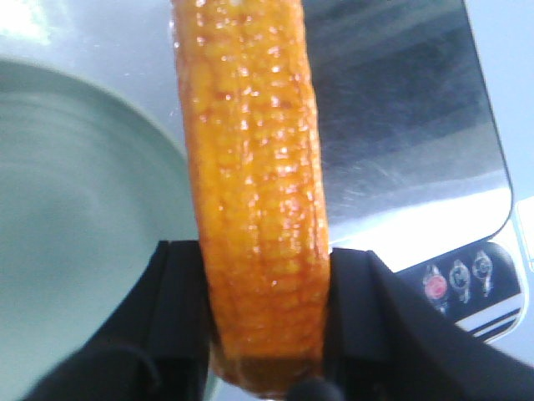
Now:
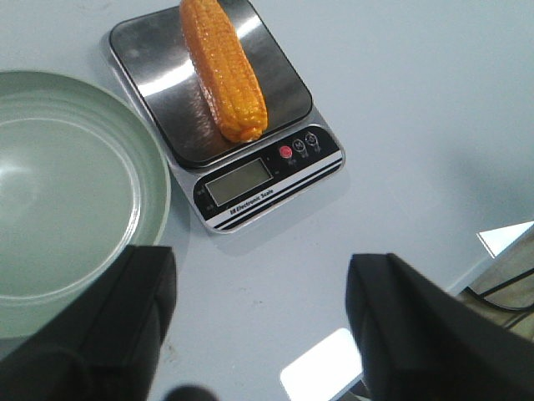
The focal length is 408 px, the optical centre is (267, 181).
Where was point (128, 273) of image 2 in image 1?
on the gripper
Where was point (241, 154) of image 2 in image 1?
hidden
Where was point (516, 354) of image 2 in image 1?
on the gripper
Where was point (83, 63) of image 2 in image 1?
[127, 38]
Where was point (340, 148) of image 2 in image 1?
[522, 290]
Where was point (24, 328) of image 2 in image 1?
out of view
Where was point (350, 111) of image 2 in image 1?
out of view
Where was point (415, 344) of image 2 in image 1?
on the gripper
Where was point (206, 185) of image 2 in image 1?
hidden
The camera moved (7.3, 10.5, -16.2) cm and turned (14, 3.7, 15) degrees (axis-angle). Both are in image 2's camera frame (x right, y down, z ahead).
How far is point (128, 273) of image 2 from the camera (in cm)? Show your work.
In image 1: it moves with the camera, so can't triangulate
Depth ~ 9.6 cm
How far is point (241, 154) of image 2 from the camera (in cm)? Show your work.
In image 1: hidden, so can't triangulate
Depth ~ 34.6 cm
